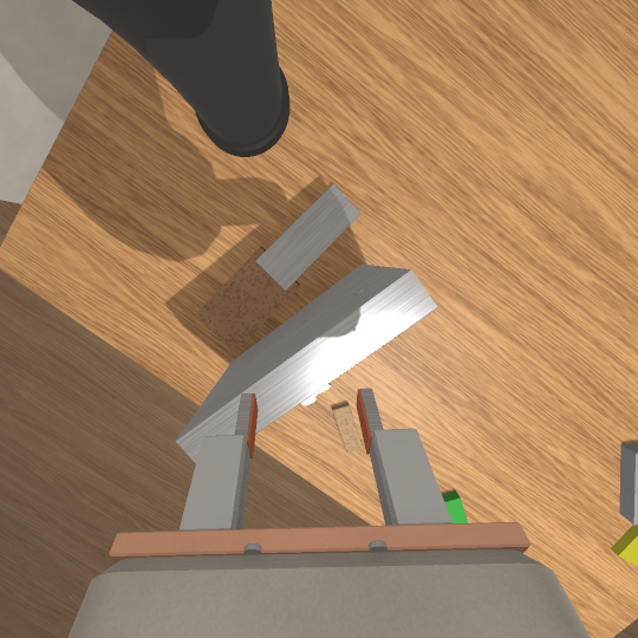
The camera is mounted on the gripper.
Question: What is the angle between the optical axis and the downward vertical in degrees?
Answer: 11

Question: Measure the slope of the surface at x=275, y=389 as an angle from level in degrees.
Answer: 0

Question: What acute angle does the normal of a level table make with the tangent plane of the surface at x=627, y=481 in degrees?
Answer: 0

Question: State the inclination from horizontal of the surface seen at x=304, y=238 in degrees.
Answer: 15

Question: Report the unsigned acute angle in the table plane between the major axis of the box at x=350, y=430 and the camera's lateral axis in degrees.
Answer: 72

